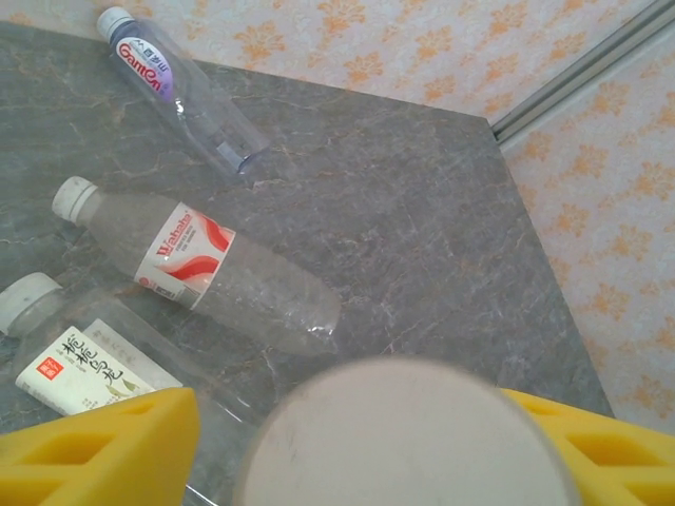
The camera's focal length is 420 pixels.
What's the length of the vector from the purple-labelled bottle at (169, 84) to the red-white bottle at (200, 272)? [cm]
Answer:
17.7
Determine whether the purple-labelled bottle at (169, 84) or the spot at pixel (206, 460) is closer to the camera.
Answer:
spot at pixel (206, 460)
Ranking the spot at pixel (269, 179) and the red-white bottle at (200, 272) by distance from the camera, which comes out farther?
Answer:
spot at pixel (269, 179)
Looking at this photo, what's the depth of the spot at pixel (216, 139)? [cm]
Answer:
36.4
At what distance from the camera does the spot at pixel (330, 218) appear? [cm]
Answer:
45.4
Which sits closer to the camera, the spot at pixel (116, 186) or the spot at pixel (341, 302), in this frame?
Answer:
spot at pixel (116, 186)
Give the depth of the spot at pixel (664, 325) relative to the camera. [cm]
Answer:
57.3
